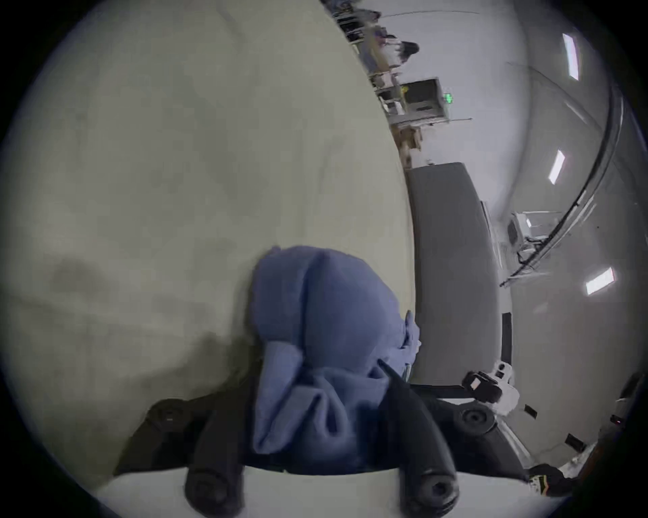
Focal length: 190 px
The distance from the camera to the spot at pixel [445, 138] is four hundred forty-seven centimetres.
